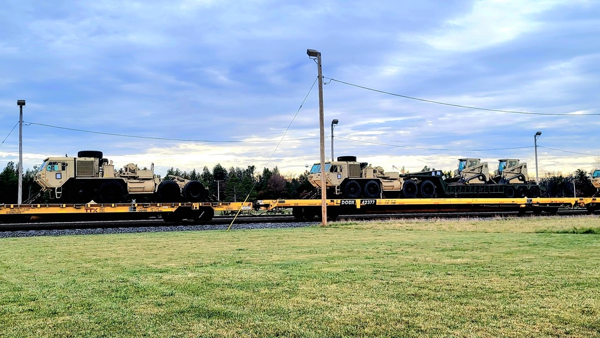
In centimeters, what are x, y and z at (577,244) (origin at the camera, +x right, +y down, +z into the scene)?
(695, 188, 1206)

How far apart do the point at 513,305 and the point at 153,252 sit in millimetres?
7984

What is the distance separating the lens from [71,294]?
616 cm

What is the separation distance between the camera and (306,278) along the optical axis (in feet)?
23.4

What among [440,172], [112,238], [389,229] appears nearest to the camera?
[112,238]

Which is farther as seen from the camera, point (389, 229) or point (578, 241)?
point (389, 229)

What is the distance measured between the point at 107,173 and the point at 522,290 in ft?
68.6

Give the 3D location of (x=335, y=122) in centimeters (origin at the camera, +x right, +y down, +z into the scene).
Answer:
(269, -354, 3697)

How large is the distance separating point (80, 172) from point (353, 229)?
43.0 ft

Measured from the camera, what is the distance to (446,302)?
555cm

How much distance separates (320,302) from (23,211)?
19365 millimetres

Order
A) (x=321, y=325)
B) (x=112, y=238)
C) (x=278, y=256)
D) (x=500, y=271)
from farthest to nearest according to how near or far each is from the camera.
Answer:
(x=112, y=238) > (x=278, y=256) > (x=500, y=271) > (x=321, y=325)

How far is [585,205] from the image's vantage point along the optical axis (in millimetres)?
35094

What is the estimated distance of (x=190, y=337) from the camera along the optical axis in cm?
445

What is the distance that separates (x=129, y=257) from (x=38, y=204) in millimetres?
13508

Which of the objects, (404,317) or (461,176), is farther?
(461,176)

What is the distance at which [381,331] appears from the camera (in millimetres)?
4562

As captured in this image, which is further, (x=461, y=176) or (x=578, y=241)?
(x=461, y=176)

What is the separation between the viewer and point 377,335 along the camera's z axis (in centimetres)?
444

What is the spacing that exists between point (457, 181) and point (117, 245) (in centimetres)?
2468

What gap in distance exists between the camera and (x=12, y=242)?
1429cm

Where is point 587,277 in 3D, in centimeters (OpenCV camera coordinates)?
(423, 159, 710)

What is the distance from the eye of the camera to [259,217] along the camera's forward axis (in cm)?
2797
